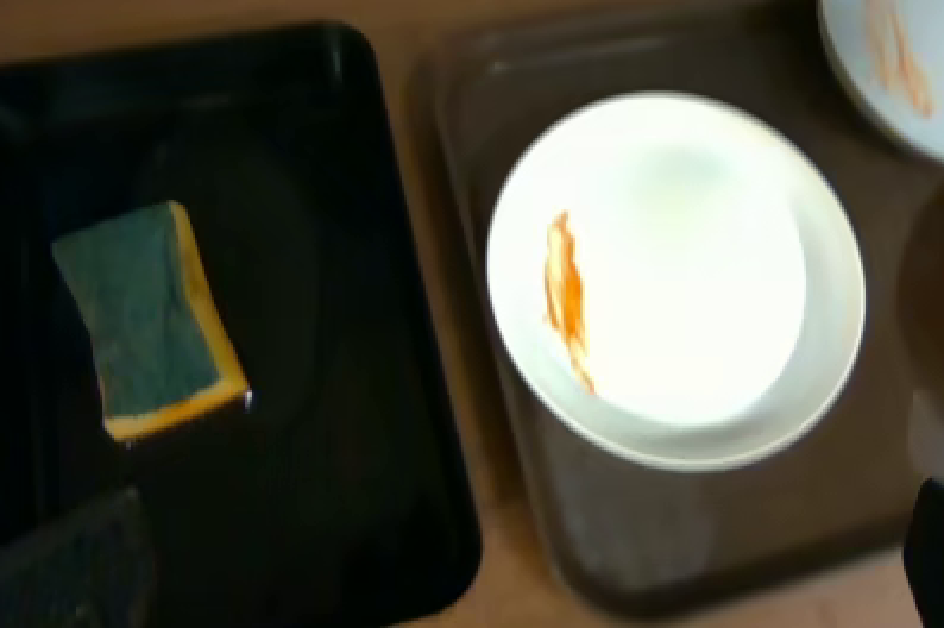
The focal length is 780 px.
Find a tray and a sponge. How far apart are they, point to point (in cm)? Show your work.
Tray: at (307, 500), depth ≈ 34.0 cm
Sponge: at (129, 262), depth ≈ 33.2 cm
Difference across the image ≈ 12.9 cm
Depth difference = 34.0 − 33.2 = 0.8 cm
Distance = √(difference across the image² + depth difference²) = √(12.9² + 0.8²) = 12.9 cm
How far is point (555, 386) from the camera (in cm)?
35.7
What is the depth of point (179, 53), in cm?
36.3
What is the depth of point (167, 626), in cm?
31.8
